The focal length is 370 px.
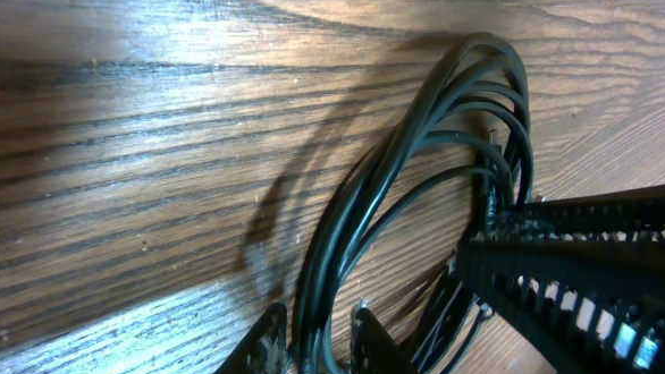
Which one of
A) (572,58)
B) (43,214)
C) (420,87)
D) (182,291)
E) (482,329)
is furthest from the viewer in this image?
(482,329)

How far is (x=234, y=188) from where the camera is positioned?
3.78 inches

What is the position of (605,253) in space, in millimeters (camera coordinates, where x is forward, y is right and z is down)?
(97, 72, 17)

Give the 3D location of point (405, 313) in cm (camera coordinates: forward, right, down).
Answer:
(16.9, 3.4, 5.8)

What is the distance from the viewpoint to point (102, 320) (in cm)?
8.5

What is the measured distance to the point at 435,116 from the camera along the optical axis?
0.408ft

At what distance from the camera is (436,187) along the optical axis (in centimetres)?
15.3

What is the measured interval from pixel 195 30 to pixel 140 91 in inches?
0.70

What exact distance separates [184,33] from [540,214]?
14.0 centimetres

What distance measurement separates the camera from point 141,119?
3.05 inches

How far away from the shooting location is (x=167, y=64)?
77 mm

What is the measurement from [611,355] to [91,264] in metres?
0.138

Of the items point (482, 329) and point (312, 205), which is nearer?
point (312, 205)

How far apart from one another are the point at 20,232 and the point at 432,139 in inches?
4.62

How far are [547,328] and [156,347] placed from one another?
0.115m

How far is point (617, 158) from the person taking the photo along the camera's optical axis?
30.1 cm

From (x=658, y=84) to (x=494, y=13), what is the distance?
0.861ft

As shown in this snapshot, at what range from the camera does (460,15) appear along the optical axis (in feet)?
0.428

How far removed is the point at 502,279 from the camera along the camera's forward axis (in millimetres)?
128

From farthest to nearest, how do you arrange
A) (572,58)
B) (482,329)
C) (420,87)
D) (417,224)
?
1. (482,329)
2. (572,58)
3. (417,224)
4. (420,87)

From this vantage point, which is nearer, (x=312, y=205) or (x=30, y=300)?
(x=30, y=300)

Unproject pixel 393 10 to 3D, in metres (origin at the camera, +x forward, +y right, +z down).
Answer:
(0.111, 0.018, -0.053)

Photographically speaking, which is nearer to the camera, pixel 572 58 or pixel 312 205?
pixel 312 205
